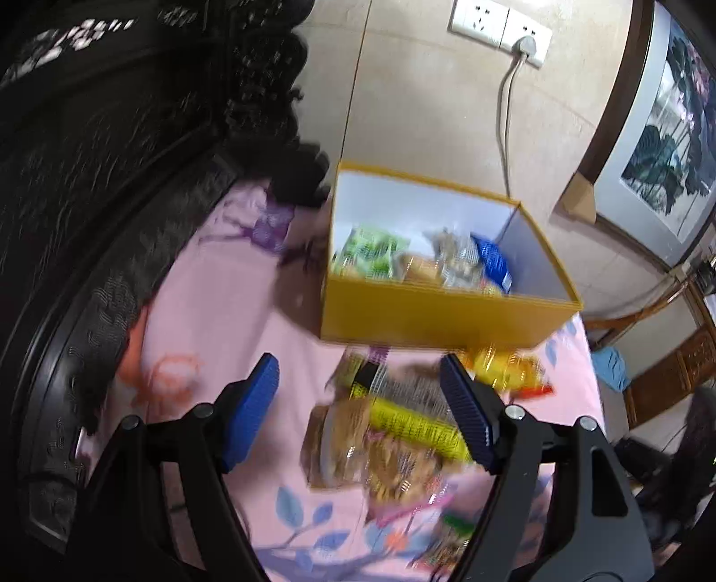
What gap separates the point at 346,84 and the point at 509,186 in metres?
0.37

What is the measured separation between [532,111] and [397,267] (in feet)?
1.27

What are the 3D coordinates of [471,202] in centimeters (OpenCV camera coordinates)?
(19.0, -13.7, 41.5)

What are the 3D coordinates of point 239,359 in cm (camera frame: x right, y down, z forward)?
(-13.2, 8.4, 28.0)

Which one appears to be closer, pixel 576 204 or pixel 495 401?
pixel 495 401

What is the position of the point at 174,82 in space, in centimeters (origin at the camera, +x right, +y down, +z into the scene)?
(-23.1, -25.6, 21.7)

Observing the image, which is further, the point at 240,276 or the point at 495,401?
the point at 240,276

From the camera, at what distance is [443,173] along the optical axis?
0.48 meters

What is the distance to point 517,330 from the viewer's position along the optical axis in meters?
0.30

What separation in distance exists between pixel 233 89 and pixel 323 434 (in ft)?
1.56

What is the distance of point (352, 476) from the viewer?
19.4cm

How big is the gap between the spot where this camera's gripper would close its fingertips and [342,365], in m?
0.18

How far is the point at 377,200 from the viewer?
418mm

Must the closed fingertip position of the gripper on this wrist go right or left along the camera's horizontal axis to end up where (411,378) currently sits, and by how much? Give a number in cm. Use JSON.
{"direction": "right", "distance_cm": 5.5}

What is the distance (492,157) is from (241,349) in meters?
0.52

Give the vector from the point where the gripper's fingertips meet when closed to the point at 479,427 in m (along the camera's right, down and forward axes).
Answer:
(0.039, 0.010, -0.058)

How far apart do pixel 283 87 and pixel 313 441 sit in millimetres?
455

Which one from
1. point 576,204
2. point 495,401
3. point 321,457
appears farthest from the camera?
point 576,204

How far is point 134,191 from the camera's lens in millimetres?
227

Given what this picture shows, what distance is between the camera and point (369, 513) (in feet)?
0.65

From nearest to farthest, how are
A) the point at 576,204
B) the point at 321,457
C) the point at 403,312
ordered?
1. the point at 321,457
2. the point at 403,312
3. the point at 576,204

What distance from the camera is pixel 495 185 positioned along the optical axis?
1.559ft

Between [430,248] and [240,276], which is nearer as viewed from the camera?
[240,276]

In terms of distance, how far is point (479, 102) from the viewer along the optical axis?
36.0cm

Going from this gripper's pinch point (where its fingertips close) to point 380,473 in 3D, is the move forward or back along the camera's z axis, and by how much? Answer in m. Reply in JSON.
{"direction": "forward", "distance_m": 0.079}

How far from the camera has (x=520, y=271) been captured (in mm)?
407

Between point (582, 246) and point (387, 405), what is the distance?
0.66 metres
